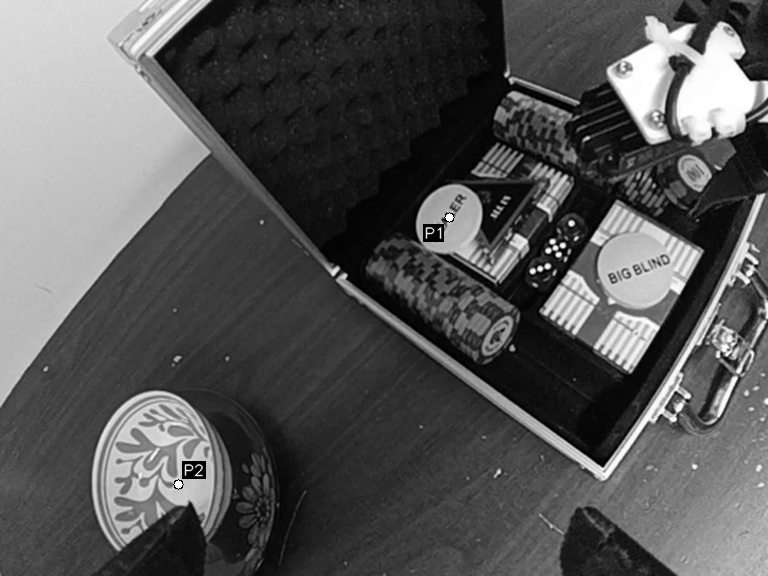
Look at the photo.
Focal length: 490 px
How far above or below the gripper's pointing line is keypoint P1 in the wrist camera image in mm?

up 2 mm

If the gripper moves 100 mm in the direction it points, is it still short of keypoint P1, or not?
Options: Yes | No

Yes

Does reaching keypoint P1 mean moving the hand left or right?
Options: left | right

right

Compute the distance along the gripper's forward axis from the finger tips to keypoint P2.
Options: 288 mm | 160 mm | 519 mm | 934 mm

160 mm

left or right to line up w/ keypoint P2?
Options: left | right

left

